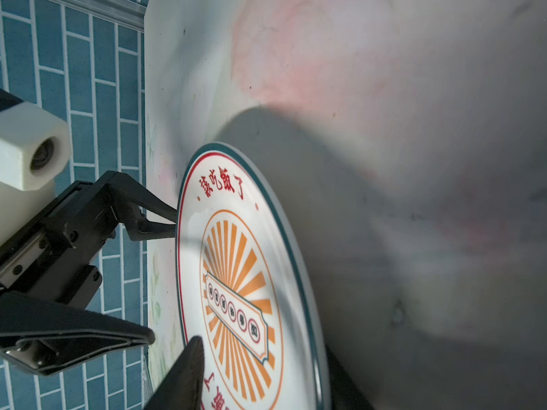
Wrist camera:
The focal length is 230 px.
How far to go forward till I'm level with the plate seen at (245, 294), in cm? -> Approx. 2.6 cm.
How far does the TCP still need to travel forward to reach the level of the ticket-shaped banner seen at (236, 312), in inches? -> It's 1.1 in.
